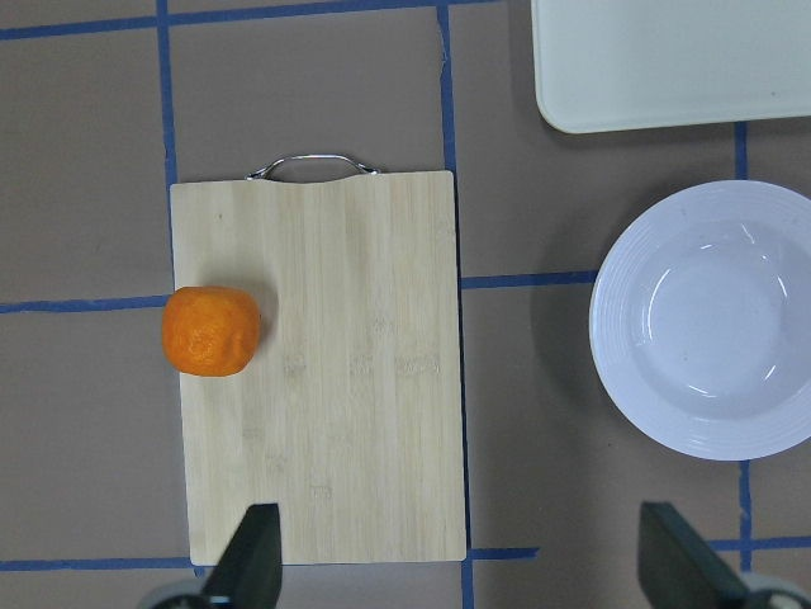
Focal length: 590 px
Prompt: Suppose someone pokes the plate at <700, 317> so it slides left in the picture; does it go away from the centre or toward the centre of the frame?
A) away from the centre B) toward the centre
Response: B) toward the centre

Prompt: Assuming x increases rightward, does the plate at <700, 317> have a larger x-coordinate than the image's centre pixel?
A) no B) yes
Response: B) yes

